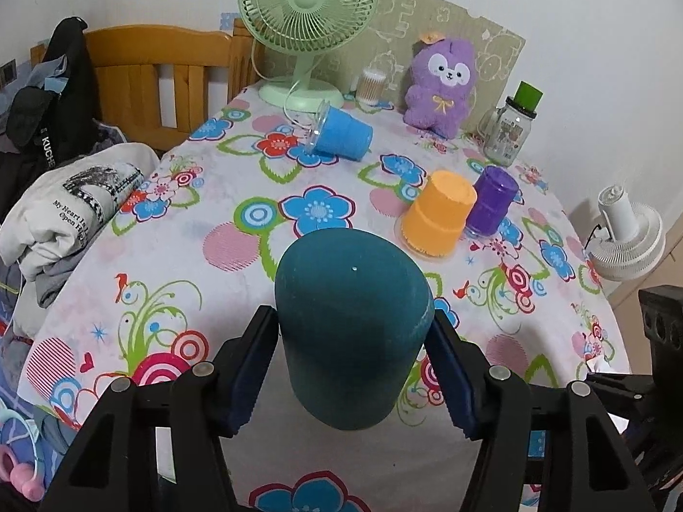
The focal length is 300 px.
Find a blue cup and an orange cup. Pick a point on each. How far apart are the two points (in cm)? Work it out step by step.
Blue cup: pixel (341, 134), depth ≈ 38.2 cm
Orange cup: pixel (438, 214), depth ≈ 28.3 cm
Offset in the image plane ≈ 15.0 cm
Depth offset = 38.2 - 28.3 = 9.9 cm
Straight-line distance = √(offset in the image plane² + depth offset²) = √(15.0² + 9.9²) = 18.0 cm
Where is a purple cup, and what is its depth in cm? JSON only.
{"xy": [493, 202], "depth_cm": 33.7}
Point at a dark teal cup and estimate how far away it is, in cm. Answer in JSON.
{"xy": [351, 323], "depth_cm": 8.8}
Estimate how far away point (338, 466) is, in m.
0.16
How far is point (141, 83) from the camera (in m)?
0.59
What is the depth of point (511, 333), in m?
0.27
